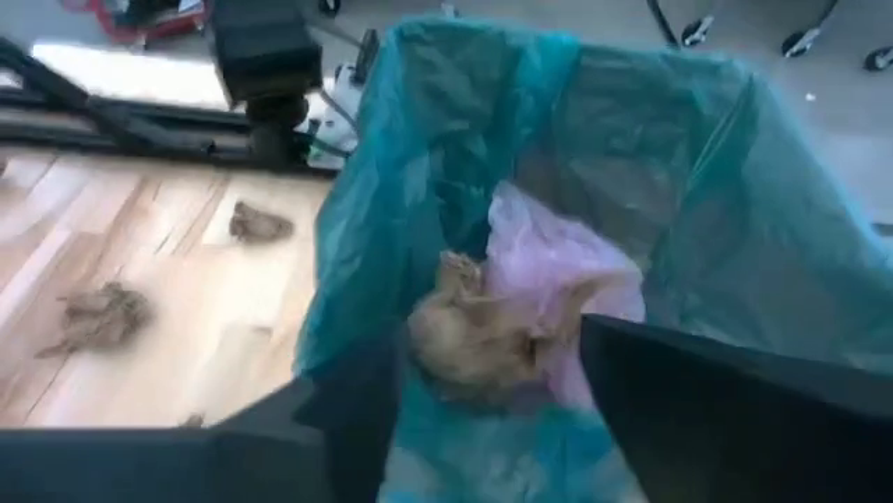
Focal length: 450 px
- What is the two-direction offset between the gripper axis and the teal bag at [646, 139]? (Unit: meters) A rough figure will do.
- It's 0.10 m right and 0.03 m up.
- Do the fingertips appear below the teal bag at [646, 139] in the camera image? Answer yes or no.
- Yes.
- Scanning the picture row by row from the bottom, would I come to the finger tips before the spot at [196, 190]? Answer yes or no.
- Yes.
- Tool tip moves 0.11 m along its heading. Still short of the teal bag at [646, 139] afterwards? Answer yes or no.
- yes
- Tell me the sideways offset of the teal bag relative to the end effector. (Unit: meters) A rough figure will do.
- It comes to 0.10 m right.
